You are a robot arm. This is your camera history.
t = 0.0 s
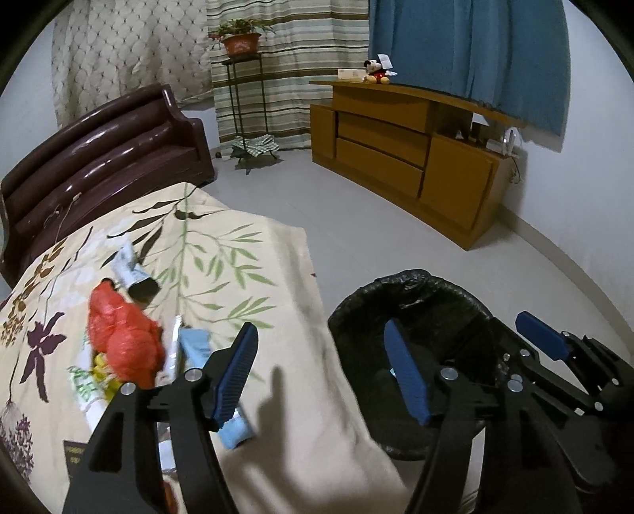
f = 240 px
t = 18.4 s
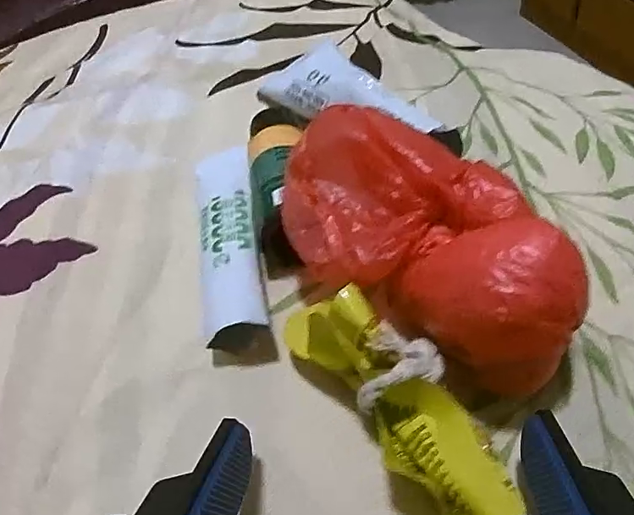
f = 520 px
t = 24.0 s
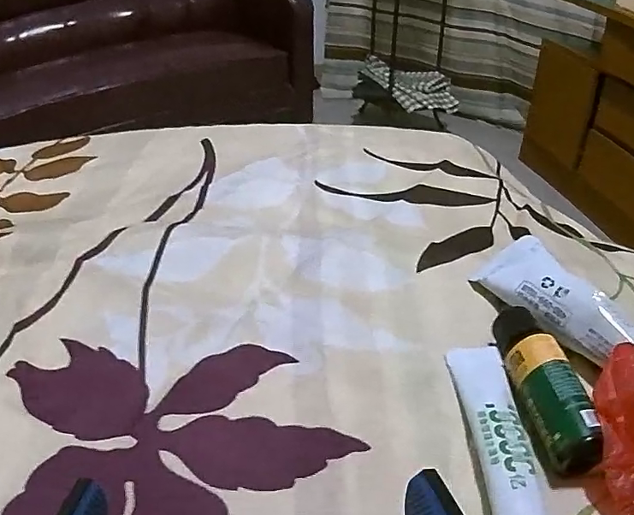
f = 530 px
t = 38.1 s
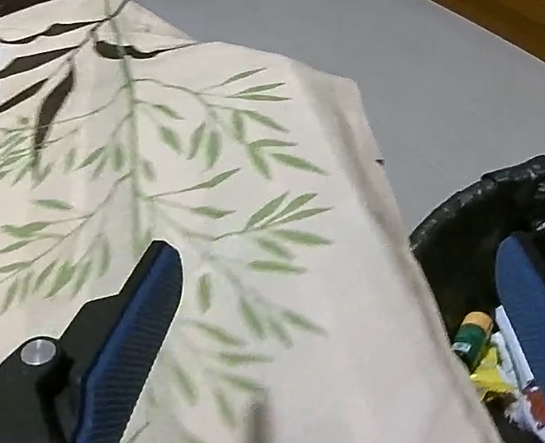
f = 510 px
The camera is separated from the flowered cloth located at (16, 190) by 24.6 cm.
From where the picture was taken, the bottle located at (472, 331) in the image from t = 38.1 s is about 35.0 cm away.
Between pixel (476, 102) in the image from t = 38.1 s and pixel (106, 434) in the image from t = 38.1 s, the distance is 121.2 cm.
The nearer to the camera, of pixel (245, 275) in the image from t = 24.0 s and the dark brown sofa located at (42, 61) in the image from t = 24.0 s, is pixel (245, 275) in the image from t = 24.0 s.
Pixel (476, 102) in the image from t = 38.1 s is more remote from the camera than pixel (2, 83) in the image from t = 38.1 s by 78.4 cm.
